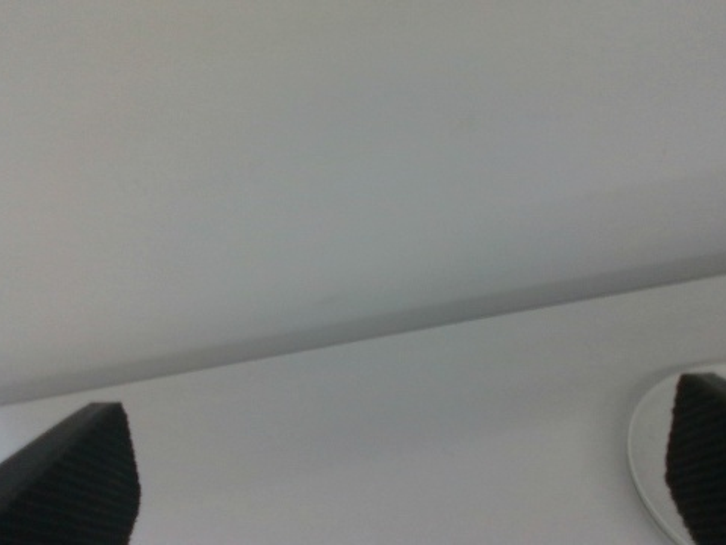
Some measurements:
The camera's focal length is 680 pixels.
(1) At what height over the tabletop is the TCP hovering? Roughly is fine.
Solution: 34 centimetres.
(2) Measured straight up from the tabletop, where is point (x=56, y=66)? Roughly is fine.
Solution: 27 centimetres.
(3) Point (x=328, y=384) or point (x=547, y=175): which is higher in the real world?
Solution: Point (x=547, y=175).
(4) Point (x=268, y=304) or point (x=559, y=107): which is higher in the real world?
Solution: Point (x=559, y=107).
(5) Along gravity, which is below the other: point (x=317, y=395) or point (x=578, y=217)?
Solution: Point (x=317, y=395).
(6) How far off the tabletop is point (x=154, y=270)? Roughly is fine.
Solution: 8 centimetres.
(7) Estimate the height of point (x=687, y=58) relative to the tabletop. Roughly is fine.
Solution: 19 centimetres.
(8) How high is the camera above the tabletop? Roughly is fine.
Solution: 43 centimetres.
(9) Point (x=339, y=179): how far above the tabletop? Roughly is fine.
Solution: 14 centimetres.
